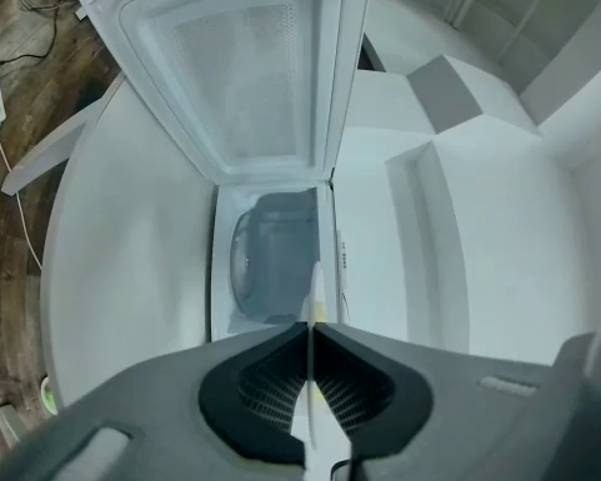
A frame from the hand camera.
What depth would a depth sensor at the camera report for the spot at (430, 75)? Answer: Roughly 0.572 m.
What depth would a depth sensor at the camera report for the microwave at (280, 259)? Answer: Roughly 0.605 m.
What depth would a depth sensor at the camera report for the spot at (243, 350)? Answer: Roughly 0.072 m.
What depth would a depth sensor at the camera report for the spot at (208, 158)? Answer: Roughly 0.283 m.
